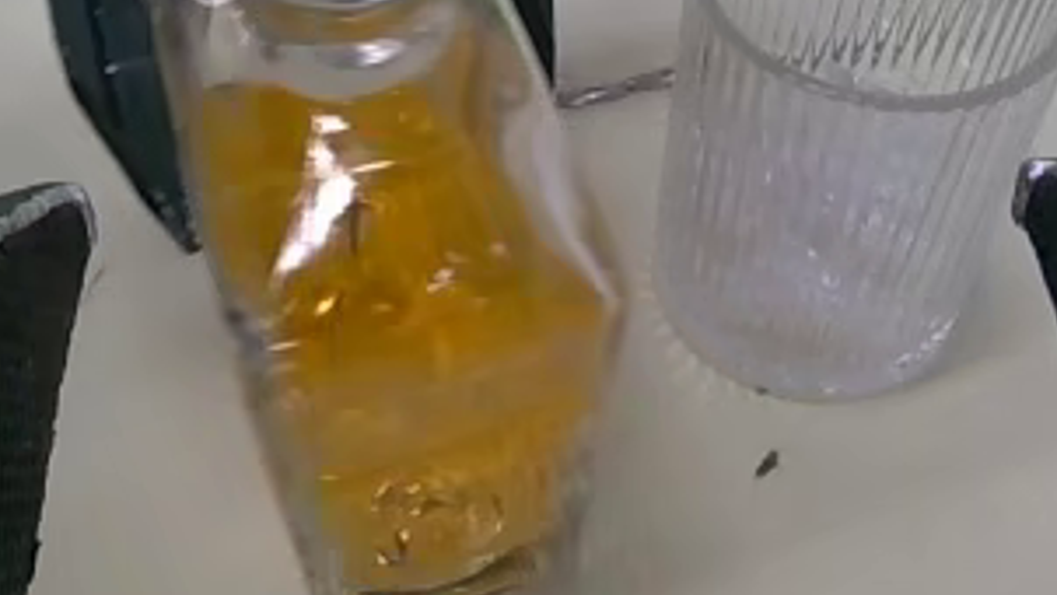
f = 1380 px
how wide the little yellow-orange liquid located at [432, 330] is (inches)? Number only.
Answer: 2.1
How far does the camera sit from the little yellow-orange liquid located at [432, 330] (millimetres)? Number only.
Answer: 196
